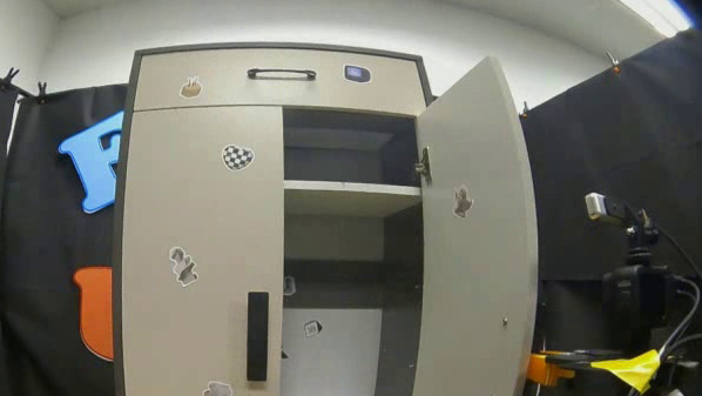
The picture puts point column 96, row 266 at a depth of eight hundred fifty-nine millimetres.
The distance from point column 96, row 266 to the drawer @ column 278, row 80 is seven hundred sixty-nine millimetres.
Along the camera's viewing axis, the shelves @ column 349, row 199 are six hundred seventy-two millimetres out.
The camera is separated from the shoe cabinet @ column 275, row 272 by five hundred thirty-three millimetres.
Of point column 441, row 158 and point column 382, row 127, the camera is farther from point column 382, row 127.
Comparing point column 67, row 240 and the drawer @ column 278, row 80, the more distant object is point column 67, row 240.
